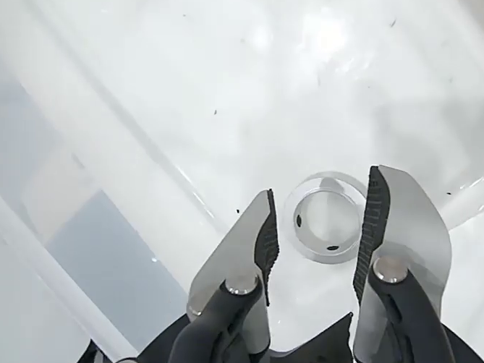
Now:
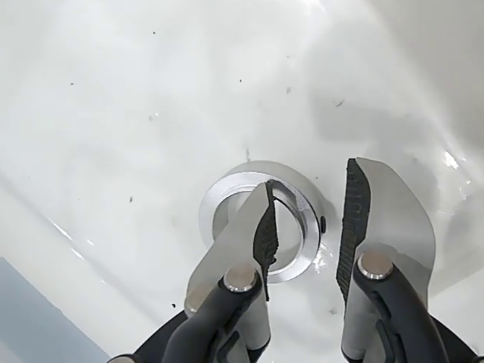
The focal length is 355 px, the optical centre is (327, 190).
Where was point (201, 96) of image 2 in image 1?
[286, 26]
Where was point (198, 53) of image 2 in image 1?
out of view
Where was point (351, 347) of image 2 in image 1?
on the gripper
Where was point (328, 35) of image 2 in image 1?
out of view
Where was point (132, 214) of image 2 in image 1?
[218, 129]
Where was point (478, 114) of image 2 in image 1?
out of view
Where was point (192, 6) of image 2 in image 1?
out of view
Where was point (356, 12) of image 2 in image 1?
out of view
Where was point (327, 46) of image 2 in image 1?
out of view
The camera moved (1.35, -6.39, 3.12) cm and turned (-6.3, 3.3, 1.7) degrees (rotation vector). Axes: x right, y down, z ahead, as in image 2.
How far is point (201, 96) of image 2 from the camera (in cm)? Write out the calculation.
Same point in image 1: (286, 26)
Lens distortion: small
Corrected for the turn = (286, 26) rotated by (6.3, -3.3, -1.7) degrees = (256, -24)
Parallax in y = -24 - 96 = -120 px
Pixels from centre = -24 - 190 = -214 px
Depth = (focal length × move down - pixels from centre × move ahead) / parallax = (355 × (-6.39) - (-214) × 3.12) / (-120) = (-2268.45 - (-667.68)) / (-120) = -1600.77 / (-120) = 13.3 cm
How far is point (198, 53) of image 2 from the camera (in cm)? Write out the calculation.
Same point in image 1: out of view, so can't triangulate
Depth ≈ 12.3 cm
